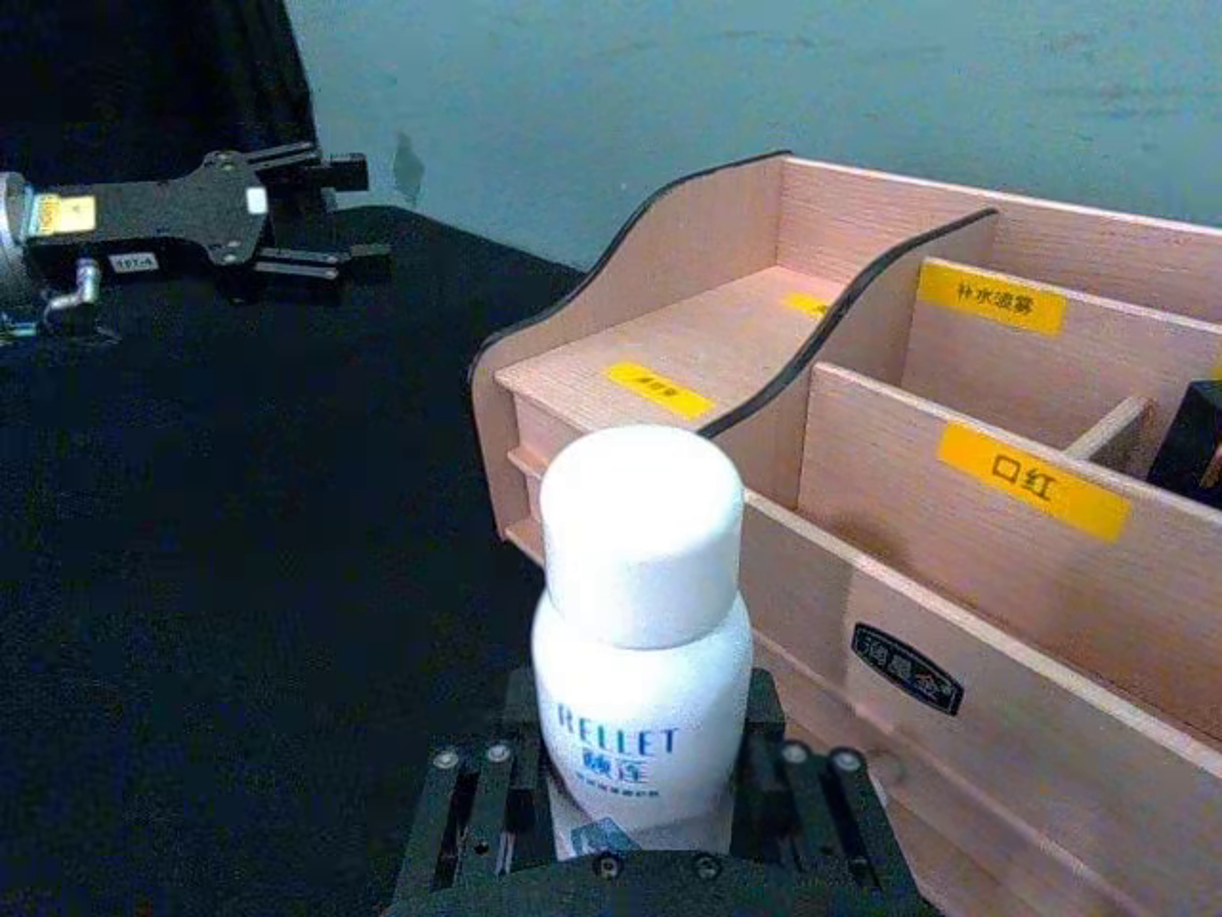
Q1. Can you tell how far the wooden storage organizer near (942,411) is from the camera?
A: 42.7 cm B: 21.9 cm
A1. B

